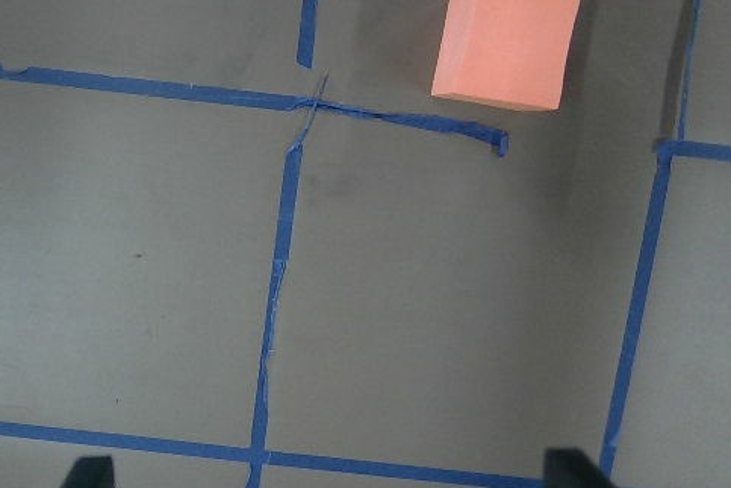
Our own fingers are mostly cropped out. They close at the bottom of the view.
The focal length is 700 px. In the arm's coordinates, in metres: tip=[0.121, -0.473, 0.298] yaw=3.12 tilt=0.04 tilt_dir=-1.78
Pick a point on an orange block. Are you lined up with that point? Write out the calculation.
Orange block: pixel (503, 53)
Where the gripper would land: (291, 274)
Gap right in the picture ≈ 0.117 m
Gap up in the picture ≈ 0.129 m
Picture right, in the arm's axes = (cos(yaw), sin(yaw)) = (cos(3.12), sin(3.12)) = (-1.000, 0.022)
Picture up, in the arm's axes = (-sin(yaw), cos(yaw)) = (-0.022, -1.000)
Move = gap right × picture right + gap up × picture up = 0.117 × (-1.000, 0.022) + 0.129 × (-0.022, -1.000) = (-0.120, -0.126) m
Target = tip + move = (0.121, -0.473) + (-0.120, -0.126) = (0.001, -0.599) m
Length of the move = √((-0.120)² + (-0.126)²) = 0.174 m
Lined up (within 0.02 m)? 0.174 ≥ 0.02, so no
